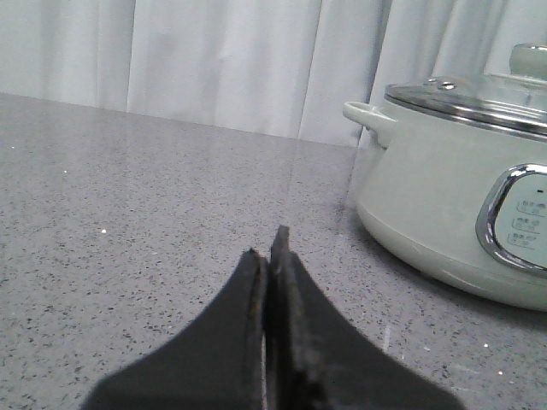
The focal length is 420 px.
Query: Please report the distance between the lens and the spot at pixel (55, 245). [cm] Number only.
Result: 31.0
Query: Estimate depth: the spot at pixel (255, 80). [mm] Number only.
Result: 756
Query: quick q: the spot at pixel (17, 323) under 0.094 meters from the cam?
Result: Nope
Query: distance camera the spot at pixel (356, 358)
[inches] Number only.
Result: 2.5
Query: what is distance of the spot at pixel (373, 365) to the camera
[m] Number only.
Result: 0.062
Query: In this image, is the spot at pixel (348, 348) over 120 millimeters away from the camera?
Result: Nope
